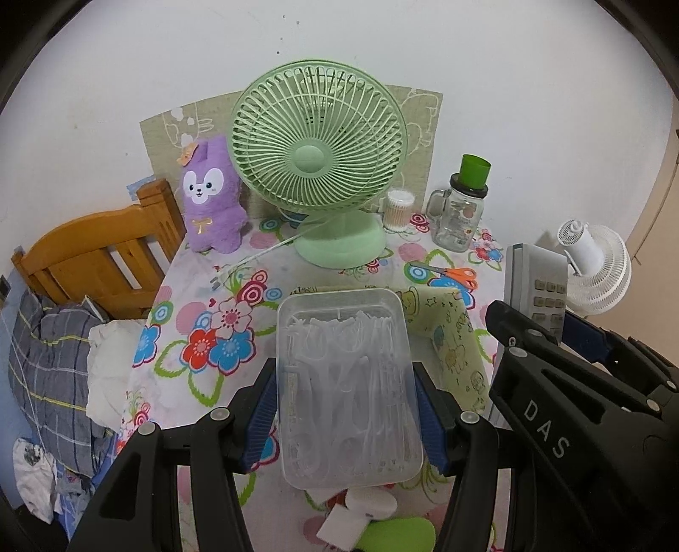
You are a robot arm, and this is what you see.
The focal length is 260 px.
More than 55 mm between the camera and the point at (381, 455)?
Yep
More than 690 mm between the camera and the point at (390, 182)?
Nope
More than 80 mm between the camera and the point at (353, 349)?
Yep
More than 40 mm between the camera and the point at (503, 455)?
Yep
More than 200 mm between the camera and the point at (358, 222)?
Yep
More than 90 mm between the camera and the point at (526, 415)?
Nope
